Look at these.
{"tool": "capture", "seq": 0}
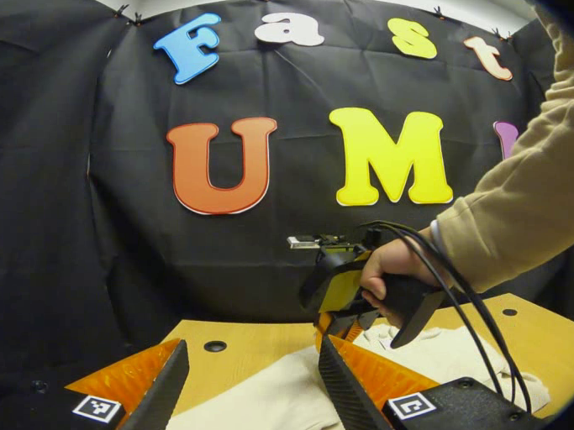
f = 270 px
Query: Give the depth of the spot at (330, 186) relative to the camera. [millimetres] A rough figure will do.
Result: 658
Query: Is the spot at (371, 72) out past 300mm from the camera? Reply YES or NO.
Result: YES.
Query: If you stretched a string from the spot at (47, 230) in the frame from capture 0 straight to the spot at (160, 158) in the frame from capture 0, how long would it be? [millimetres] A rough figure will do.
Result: 406
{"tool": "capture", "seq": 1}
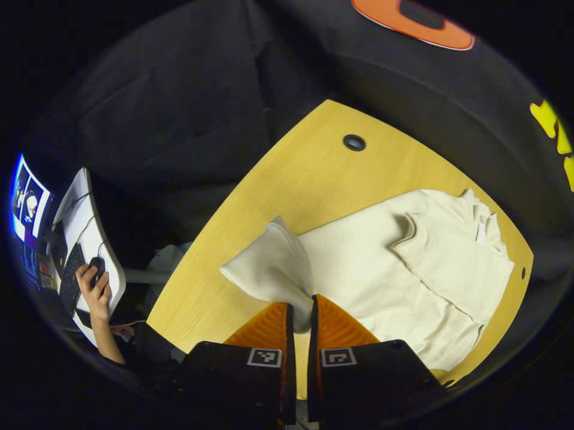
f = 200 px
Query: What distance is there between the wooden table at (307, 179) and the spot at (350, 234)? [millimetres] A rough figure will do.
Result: 142
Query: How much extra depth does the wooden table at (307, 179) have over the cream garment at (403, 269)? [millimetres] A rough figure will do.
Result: 88
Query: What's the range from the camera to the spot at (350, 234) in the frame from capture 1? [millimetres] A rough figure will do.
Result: 302
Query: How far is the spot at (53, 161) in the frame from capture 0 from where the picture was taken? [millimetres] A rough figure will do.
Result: 527
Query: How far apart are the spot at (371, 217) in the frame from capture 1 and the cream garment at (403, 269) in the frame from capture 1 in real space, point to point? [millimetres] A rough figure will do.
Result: 116
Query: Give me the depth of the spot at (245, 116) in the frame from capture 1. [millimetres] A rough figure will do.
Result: 594
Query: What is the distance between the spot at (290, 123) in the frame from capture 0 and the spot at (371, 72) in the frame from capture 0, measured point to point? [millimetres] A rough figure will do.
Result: 334
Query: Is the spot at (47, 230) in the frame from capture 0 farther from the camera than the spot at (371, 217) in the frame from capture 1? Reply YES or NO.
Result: YES.
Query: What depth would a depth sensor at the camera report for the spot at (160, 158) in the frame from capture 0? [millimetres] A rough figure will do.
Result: 676
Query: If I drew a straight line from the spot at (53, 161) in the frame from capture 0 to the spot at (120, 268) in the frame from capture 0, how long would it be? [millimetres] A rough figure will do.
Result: 417
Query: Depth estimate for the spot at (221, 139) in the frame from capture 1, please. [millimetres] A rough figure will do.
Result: 652
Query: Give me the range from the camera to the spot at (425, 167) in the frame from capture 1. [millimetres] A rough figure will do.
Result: 352
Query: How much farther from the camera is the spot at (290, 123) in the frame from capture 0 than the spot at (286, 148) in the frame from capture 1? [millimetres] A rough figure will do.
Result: 291
